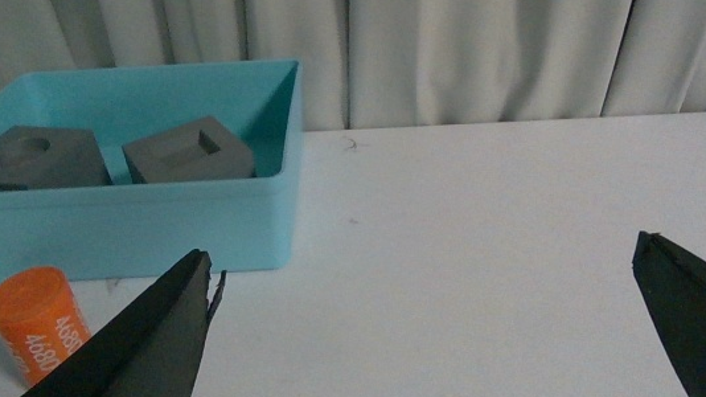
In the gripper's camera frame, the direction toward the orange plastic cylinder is down.
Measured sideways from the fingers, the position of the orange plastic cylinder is 209 mm left.
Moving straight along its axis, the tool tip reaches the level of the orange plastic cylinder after 148 mm.
